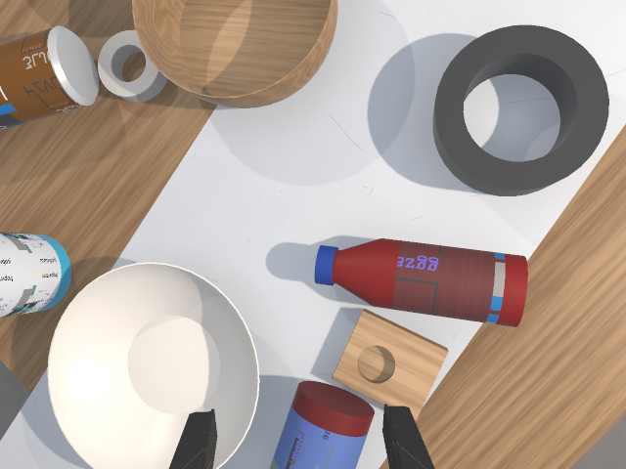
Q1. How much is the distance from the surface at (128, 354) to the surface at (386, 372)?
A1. 222 mm.

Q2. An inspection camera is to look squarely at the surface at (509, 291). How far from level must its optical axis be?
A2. 90 deg.

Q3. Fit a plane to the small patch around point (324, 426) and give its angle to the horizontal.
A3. 1 deg.

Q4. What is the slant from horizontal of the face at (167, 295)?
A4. 37 deg.

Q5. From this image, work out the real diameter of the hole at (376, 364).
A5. 29 mm.

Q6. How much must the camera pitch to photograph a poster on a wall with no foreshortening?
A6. 80 deg.

